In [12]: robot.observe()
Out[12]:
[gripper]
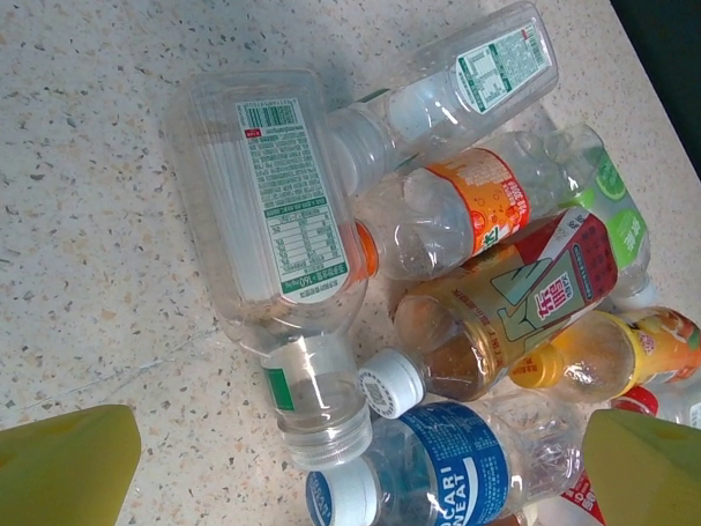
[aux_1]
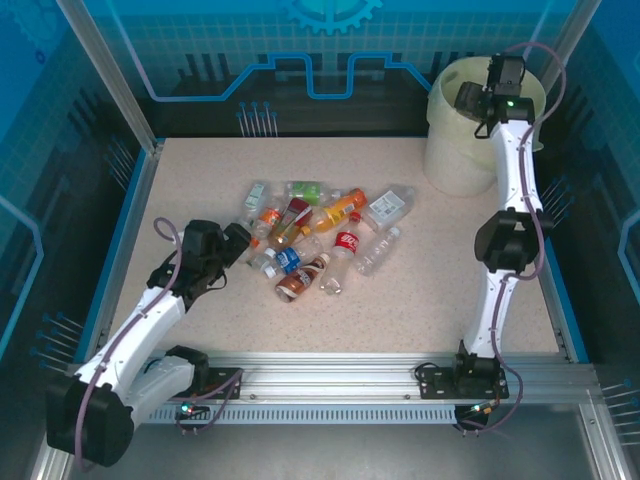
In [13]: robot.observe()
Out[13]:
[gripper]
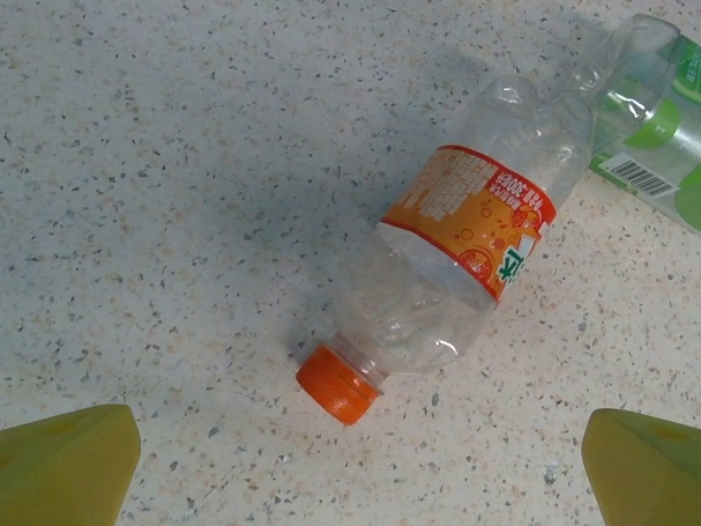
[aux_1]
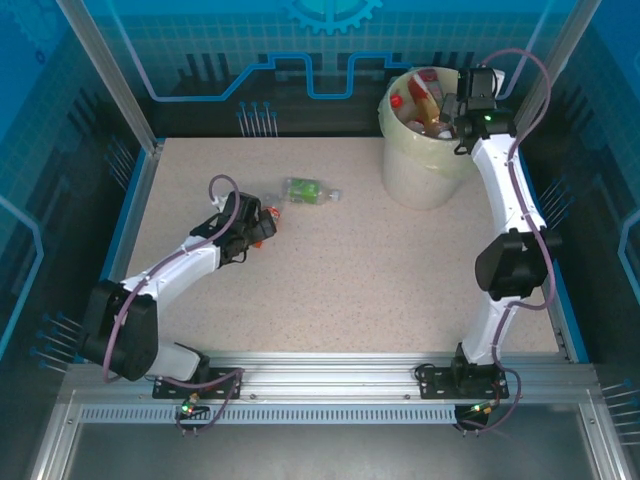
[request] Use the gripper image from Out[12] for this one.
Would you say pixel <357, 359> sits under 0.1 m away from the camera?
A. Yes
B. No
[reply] B.
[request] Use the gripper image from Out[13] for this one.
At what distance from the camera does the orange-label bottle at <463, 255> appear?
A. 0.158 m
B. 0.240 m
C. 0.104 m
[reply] A.
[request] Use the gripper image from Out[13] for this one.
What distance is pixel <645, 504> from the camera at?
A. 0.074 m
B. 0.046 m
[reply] A.
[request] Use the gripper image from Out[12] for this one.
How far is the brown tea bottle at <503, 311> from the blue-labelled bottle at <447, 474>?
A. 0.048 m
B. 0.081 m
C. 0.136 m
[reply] B.
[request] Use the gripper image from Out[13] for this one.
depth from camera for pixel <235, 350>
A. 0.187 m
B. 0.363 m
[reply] A.
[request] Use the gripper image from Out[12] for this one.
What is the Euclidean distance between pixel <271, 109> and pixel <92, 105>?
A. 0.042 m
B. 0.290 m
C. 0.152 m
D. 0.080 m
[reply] D.
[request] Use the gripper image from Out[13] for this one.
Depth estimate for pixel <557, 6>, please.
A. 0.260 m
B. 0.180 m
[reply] A.
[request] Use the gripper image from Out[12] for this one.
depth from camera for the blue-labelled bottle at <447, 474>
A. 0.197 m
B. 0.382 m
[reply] A.
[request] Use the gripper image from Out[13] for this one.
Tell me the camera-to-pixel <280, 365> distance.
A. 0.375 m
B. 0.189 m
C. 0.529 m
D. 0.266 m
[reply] B.
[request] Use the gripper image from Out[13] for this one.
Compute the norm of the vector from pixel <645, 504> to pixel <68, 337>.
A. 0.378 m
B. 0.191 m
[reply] B.
